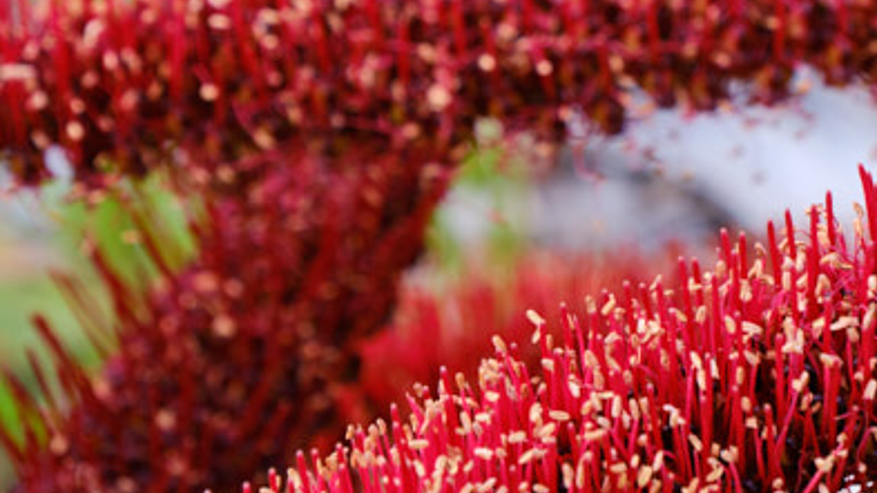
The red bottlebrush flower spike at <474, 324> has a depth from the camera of 0.633 metres.
